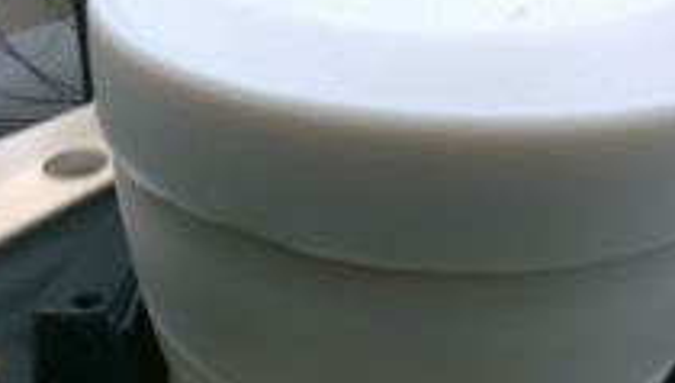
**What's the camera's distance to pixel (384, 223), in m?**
0.045 m

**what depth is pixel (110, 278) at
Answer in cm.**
7.7 cm

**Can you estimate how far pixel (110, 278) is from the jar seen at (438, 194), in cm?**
4.7 cm

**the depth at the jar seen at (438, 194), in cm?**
4.4 cm

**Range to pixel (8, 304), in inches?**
14.5 in

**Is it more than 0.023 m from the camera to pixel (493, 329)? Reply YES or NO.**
YES

